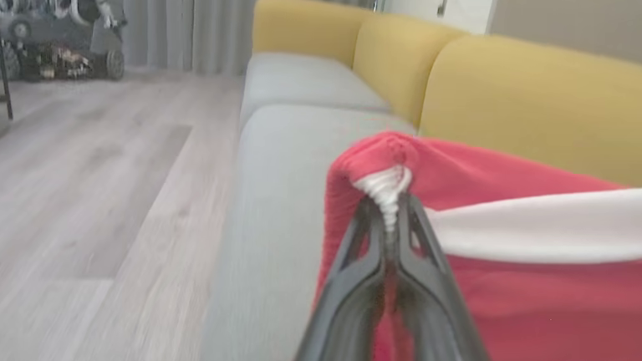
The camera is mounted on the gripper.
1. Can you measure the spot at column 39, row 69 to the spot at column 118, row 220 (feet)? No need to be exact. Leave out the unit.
6
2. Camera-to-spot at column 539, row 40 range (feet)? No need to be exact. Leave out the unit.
4
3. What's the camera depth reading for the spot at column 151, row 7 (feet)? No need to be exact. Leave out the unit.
10
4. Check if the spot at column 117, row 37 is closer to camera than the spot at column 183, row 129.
no
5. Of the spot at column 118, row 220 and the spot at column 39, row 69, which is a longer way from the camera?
spot at column 39, row 69
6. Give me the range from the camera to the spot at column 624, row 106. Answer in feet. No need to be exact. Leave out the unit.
2
